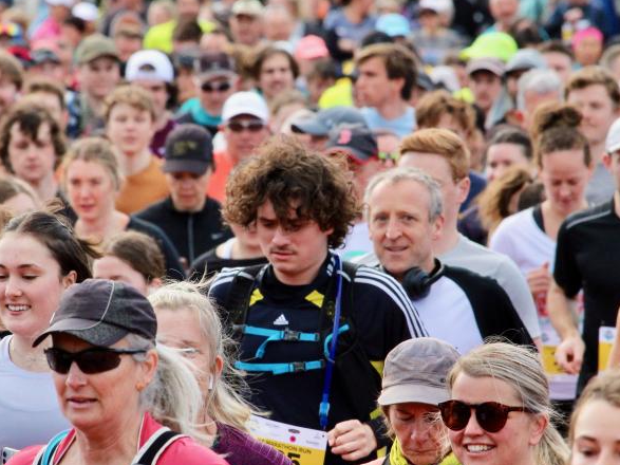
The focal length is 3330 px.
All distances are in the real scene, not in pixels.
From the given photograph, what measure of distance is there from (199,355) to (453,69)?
21506 mm

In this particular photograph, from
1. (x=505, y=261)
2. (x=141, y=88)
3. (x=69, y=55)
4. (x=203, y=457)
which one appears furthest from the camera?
(x=69, y=55)

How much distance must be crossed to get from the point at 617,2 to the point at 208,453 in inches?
1341

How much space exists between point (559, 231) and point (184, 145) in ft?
10.2

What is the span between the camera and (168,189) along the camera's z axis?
20.9 metres

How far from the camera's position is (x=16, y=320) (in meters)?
9.86

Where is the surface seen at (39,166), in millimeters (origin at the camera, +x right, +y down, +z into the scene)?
(-1601, -391, 19701)

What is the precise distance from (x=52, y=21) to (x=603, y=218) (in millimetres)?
25810

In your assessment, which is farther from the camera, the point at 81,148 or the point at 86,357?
the point at 81,148

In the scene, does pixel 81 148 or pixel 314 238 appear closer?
pixel 314 238

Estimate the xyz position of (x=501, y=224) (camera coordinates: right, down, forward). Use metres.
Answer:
(0.99, -0.04, 17.22)

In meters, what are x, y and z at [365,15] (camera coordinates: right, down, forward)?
(0.59, -2.29, 35.17)

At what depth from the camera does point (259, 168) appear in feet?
36.2

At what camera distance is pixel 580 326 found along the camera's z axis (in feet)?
53.6

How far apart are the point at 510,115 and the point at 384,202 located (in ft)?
43.5

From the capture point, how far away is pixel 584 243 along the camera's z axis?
15635 mm

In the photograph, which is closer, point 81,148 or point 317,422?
point 317,422

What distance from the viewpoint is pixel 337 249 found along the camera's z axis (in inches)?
478

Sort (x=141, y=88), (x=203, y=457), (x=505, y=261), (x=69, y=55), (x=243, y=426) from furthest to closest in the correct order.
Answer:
(x=69, y=55) > (x=141, y=88) > (x=505, y=261) > (x=243, y=426) > (x=203, y=457)

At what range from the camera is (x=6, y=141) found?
20.0 metres

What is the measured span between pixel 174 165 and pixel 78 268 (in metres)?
8.02

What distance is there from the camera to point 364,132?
53.6 feet

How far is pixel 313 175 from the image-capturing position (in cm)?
1102
